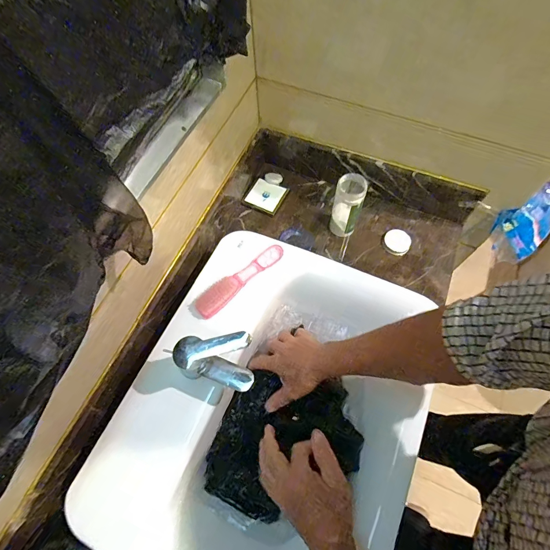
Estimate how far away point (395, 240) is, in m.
0.78
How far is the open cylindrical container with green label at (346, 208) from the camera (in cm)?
74.7
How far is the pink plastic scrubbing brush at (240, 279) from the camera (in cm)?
63.8
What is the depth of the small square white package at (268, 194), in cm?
84.3
